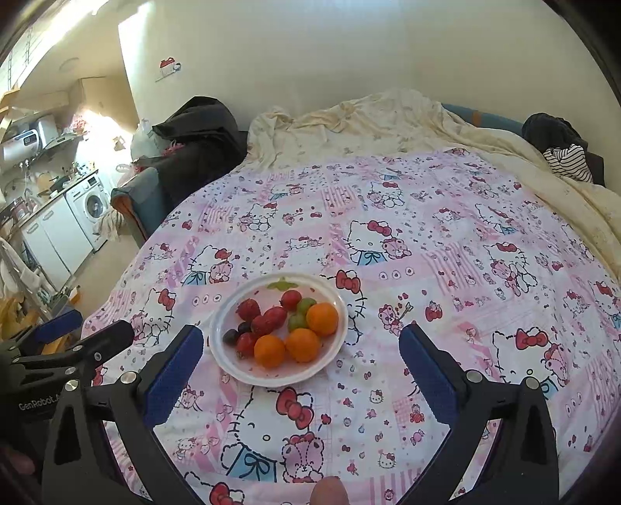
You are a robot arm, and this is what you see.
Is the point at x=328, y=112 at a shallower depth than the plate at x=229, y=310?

No.

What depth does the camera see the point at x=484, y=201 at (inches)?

Somewhere near 18.3 inches.

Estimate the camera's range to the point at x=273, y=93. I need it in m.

About 1.284 metres from the camera.

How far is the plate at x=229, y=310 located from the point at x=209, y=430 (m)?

roughly 0.188 metres

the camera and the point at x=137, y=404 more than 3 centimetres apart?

Yes.

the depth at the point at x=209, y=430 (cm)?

I'd say 21.3 centimetres.

